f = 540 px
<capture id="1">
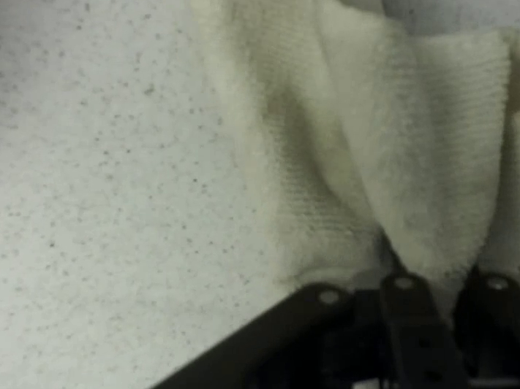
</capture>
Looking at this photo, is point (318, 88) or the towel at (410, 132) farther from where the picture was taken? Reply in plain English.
From the camera's viewpoint, the farther of point (318, 88) and the towel at (410, 132) is point (318, 88).

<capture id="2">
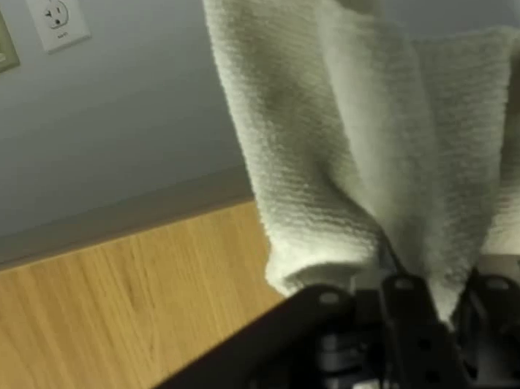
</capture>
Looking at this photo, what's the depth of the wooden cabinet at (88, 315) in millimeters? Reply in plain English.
Looking through the camera, the wooden cabinet at (88, 315) is about 310 millimeters away.

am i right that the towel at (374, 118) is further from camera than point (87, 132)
no

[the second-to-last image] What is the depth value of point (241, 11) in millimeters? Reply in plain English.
The camera is separated from point (241, 11) by 154 millimeters.

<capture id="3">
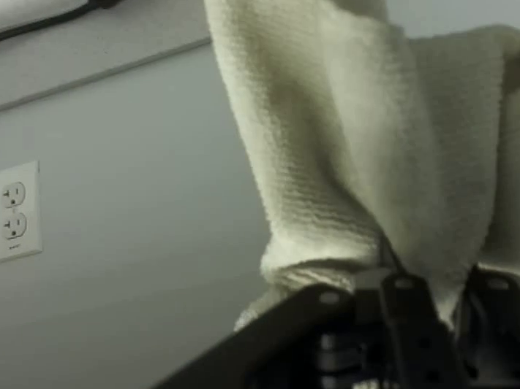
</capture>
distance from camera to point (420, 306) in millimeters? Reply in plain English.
The depth of point (420, 306) is 112 millimeters.

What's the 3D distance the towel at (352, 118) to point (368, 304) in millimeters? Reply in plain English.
The towel at (352, 118) and point (368, 304) sit about 49 millimeters from each other.

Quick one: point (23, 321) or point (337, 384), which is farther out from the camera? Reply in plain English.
Of point (337, 384) and point (23, 321), the camera is farther from point (23, 321).

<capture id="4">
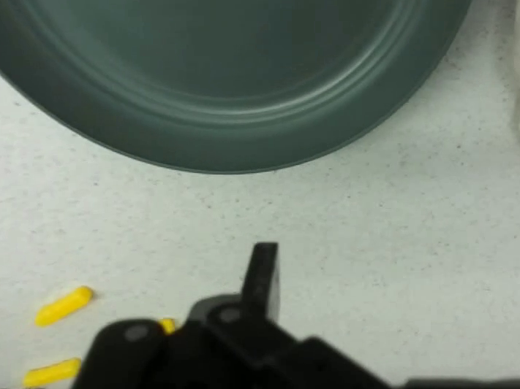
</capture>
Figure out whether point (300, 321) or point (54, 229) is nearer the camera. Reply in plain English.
Between point (54, 229) and point (300, 321), the one that comes first in depth is point (54, 229).

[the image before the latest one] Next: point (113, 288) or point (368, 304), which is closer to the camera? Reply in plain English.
Looking at point (113, 288) and point (368, 304), the camera sits closer to point (368, 304).

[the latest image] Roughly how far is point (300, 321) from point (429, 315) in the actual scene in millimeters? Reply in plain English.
The straight-line distance between point (300, 321) and point (429, 315) is 113 millimeters.

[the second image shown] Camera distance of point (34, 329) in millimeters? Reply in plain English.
Looking through the camera, point (34, 329) is about 326 millimeters away.

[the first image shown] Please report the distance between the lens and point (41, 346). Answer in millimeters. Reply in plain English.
From where the picture was taken, point (41, 346) is about 250 millimeters away.

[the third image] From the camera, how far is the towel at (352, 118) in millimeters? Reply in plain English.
The image puts the towel at (352, 118) at a depth of 141 millimeters.

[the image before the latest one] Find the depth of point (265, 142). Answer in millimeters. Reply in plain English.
The depth of point (265, 142) is 154 millimeters.

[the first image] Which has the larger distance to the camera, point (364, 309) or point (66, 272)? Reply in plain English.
Looking at point (364, 309) and point (66, 272), the one further back is point (66, 272).

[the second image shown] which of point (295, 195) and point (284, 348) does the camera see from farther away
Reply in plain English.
Of point (295, 195) and point (284, 348), the more distant from the viewpoint is point (295, 195).

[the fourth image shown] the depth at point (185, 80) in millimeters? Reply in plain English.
Point (185, 80) sits 315 millimeters from the camera.

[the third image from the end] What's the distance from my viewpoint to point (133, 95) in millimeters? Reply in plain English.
As far as I can tell, point (133, 95) is 635 millimeters from the camera.

